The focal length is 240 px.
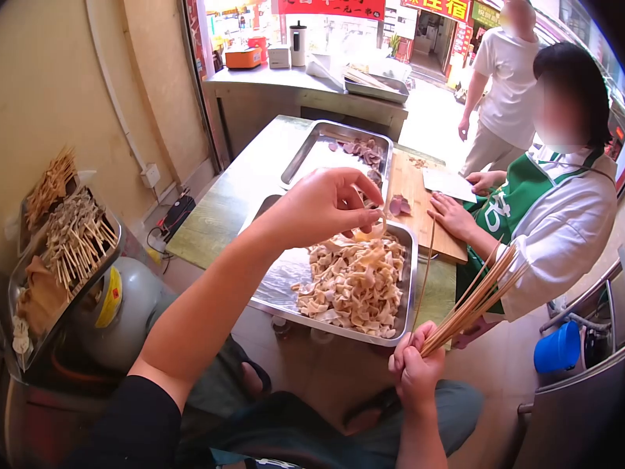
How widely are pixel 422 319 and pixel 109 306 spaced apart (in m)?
0.63

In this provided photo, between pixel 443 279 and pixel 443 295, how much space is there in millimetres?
38

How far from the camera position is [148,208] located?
977mm

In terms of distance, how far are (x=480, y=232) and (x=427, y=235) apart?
133 millimetres

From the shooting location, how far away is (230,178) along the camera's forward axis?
0.61 metres

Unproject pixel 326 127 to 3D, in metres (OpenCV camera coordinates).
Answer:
(0.053, -0.352, 0.738)

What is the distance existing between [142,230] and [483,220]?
129.8 cm

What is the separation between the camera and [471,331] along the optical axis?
2.237 feet

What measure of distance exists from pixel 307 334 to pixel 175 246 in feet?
1.86

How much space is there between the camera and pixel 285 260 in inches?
18.70

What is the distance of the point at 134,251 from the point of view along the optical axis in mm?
644

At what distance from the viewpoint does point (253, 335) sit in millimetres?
917

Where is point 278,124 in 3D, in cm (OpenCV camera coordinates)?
(-11.6, -39.5, 79.2)

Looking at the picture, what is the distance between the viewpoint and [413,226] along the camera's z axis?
0.53m

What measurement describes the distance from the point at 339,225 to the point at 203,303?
16.0 centimetres

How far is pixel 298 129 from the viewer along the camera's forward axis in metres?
0.76

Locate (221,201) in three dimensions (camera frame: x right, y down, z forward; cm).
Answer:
(-22.2, -8.1, 55.5)

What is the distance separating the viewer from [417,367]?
0.869 feet
